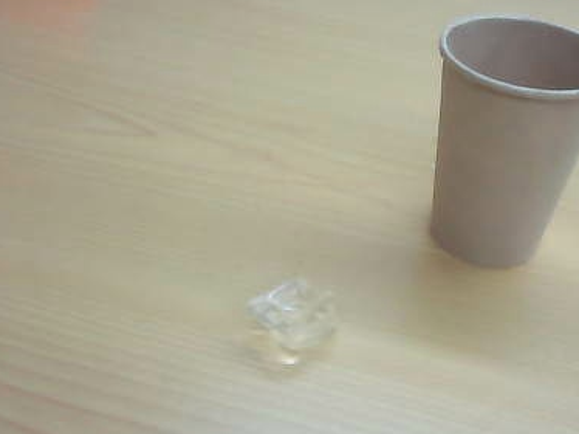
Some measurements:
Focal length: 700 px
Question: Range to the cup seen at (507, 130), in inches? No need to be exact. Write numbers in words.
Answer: Eleven inches.

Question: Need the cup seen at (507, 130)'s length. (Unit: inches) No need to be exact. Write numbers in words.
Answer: Four inches.

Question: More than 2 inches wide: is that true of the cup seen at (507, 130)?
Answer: Yep.

